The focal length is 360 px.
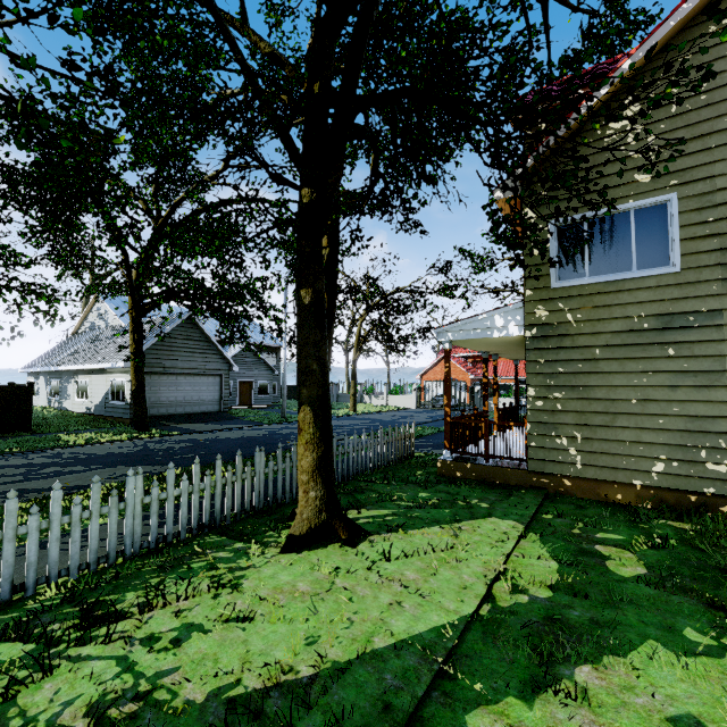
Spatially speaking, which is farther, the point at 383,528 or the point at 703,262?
the point at 703,262

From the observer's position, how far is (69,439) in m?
14.3

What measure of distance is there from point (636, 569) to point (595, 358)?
153 inches

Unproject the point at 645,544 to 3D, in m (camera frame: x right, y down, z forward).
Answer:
(3.78, 2.43, 4.87)

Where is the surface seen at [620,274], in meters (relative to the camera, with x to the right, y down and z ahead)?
(4.77, -1.65, 6.75)

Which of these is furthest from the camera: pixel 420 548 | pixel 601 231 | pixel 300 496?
pixel 601 231

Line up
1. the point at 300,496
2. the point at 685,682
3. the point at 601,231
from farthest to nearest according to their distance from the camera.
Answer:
1. the point at 601,231
2. the point at 300,496
3. the point at 685,682

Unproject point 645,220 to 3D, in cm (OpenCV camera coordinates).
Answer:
(514, -259, 661)

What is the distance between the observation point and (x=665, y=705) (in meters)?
2.42

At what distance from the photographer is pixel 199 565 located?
14.2ft

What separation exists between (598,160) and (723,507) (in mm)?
6461

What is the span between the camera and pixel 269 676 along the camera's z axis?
2.62 metres

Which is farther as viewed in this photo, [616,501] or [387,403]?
[387,403]

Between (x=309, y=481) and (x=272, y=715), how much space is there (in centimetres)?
269

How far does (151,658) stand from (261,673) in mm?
910

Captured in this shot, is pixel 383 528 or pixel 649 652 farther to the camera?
pixel 383 528

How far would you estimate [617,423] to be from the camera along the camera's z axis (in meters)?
6.65

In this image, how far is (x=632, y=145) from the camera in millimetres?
6738

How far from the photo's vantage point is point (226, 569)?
13.7 ft

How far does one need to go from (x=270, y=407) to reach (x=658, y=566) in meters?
30.8

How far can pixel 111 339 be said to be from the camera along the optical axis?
2433cm

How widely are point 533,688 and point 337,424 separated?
1908 centimetres

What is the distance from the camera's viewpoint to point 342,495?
710 centimetres
